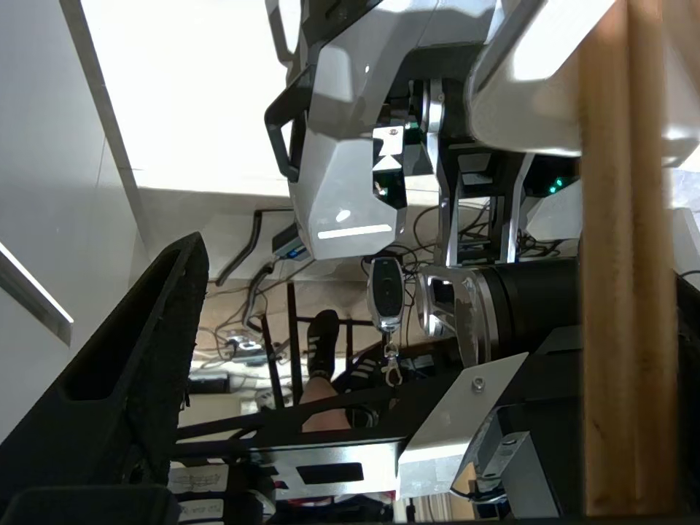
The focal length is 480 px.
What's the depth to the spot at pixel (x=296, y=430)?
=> roughly 380 millimetres
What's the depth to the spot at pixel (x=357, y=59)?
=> roughly 500 millimetres
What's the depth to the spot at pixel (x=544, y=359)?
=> roughly 378 millimetres
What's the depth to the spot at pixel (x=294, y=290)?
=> roughly 1669 millimetres
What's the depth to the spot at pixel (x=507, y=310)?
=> roughly 435 millimetres
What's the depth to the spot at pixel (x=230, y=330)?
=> roughly 1951 millimetres
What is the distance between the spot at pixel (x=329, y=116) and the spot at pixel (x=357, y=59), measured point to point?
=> roughly 92 millimetres
